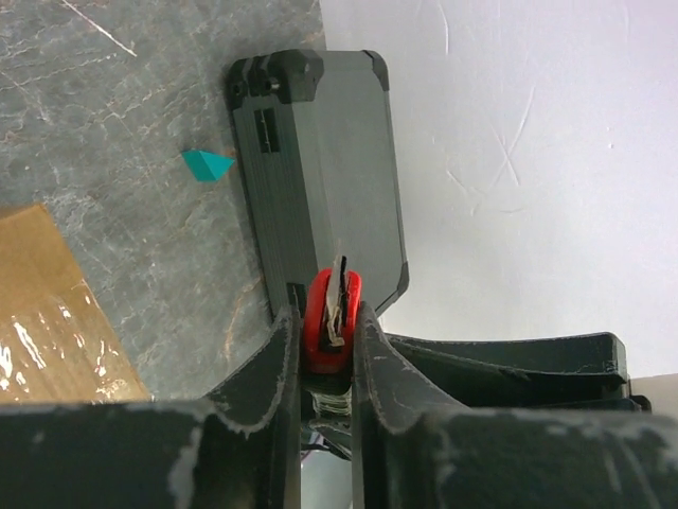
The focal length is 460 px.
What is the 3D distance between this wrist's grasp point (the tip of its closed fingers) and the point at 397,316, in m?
0.711

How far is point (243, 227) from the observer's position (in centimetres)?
51.6

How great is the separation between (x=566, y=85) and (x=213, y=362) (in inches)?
21.50

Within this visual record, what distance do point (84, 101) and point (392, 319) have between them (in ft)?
2.072

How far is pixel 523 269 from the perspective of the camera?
0.704 metres

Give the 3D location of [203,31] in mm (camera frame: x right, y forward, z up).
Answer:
(-135, 455, 223)

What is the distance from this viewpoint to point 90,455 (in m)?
0.031

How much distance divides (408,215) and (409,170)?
0.076 m

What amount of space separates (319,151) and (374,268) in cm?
18.2

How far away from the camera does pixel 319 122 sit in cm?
46.4

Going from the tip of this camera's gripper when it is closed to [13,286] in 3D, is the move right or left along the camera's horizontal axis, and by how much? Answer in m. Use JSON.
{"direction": "left", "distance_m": 0.116}

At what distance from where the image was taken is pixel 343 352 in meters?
0.123

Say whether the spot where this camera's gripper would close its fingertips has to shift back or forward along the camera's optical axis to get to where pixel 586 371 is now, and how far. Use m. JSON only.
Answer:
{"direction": "forward", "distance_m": 0.047}

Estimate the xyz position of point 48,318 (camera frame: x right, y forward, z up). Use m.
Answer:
(-0.114, 0.176, -0.025)

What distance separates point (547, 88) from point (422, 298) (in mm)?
381

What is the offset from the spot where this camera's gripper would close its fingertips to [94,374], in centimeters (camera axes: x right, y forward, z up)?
(-10.2, 4.6, -3.3)

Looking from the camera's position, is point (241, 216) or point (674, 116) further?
point (674, 116)

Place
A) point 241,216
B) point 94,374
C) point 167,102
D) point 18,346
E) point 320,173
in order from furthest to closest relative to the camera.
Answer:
point 241,216
point 320,173
point 167,102
point 94,374
point 18,346

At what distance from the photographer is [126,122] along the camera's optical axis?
1.255 feet

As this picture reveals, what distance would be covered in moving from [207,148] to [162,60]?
8.9cm

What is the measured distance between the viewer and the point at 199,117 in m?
0.455

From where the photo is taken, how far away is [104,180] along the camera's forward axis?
1.201 feet

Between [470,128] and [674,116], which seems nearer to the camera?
[674,116]

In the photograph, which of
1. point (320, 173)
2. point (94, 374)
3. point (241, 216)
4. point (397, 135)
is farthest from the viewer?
point (397, 135)

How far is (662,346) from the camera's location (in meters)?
0.656

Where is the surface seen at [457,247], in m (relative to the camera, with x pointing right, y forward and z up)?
(0.189, 0.738, 0.011)

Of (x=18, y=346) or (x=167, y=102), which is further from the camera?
(x=167, y=102)
